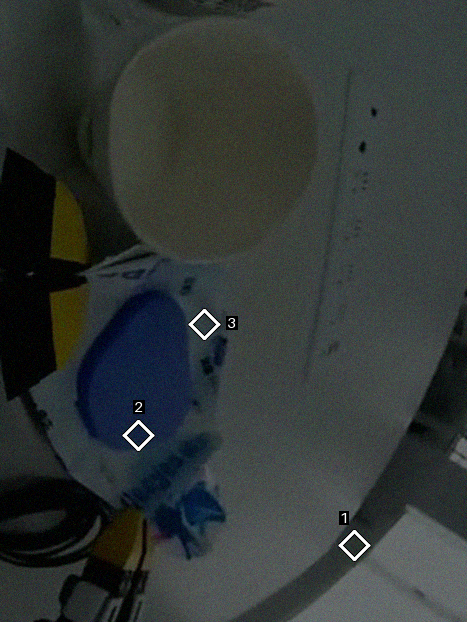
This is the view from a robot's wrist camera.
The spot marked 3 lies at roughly 209 mm from the camera.
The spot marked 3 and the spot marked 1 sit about 2560 mm from each other.
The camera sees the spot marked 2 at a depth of 200 mm.
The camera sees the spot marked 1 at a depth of 1957 mm.
